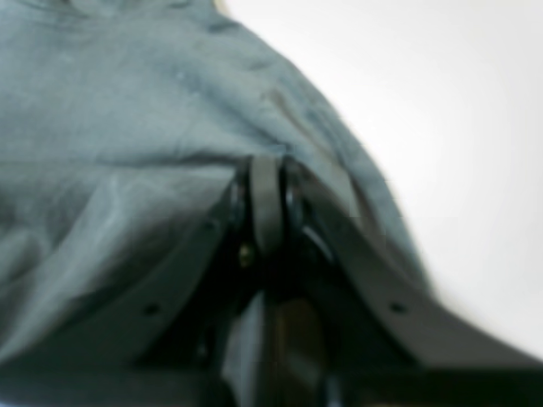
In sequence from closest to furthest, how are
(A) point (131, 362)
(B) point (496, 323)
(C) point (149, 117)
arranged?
(A) point (131, 362) < (B) point (496, 323) < (C) point (149, 117)

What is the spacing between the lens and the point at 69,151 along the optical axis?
5.40 inches

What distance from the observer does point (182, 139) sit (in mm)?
128

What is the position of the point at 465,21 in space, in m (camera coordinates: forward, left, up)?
(0.116, -0.074, 0.069)

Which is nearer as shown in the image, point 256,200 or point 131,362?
point 131,362

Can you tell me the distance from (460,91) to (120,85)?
0.138 m

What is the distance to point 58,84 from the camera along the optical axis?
0.142 m

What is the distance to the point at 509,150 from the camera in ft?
0.337

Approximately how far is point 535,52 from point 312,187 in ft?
0.319

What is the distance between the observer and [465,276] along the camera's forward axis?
98 millimetres

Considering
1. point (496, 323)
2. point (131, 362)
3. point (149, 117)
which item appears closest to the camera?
point (131, 362)

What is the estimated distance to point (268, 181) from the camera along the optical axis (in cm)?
9.8

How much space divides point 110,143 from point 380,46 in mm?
118

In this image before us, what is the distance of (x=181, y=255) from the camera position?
7.3 cm

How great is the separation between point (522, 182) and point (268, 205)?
8.4 centimetres

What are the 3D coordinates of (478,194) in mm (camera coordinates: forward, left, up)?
(102, -69, 3)

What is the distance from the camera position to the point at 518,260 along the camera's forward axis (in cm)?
9.6

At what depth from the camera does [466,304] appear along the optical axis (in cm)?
9.6

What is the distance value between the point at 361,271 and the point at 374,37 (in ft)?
0.326

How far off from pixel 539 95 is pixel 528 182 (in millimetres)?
32

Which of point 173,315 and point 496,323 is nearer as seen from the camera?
point 173,315

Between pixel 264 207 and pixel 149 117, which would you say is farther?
pixel 149 117

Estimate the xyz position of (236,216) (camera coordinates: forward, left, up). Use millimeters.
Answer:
(89, 10, -4)
